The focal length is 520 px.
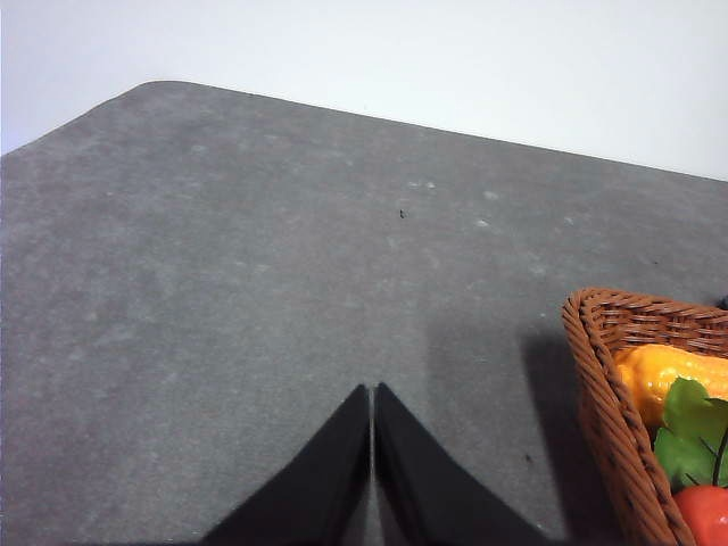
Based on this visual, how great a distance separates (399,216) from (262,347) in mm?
218

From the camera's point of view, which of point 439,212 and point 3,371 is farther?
point 439,212

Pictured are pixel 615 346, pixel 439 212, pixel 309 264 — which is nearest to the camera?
pixel 615 346

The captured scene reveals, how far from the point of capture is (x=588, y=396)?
0.238 meters

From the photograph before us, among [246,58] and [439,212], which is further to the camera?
[246,58]

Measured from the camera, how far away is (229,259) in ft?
1.227

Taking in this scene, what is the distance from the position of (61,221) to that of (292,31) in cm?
42.6

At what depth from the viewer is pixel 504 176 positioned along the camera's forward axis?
613 mm

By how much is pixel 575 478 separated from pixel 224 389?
7.36 inches

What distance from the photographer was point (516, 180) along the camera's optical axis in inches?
24.11

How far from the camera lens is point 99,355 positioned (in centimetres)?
27.9

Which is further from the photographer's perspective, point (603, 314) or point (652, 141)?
point (652, 141)

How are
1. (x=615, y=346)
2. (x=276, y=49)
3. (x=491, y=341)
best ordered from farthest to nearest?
(x=276, y=49)
(x=491, y=341)
(x=615, y=346)

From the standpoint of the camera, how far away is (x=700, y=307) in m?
0.302

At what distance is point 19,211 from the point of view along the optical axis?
37.7 cm

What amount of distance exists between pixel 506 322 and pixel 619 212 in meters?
0.294

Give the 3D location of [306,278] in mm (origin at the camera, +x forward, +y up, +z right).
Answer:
(372, -4, -52)

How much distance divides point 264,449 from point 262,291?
127 millimetres

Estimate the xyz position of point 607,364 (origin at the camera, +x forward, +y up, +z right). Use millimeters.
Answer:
(236, -42, 104)

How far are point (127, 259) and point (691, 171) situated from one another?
75.0 cm

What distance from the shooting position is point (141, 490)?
22.1cm

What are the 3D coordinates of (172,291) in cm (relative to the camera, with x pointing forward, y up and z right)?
(33.3, -1.2, -13.2)

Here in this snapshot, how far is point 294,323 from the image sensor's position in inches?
12.91
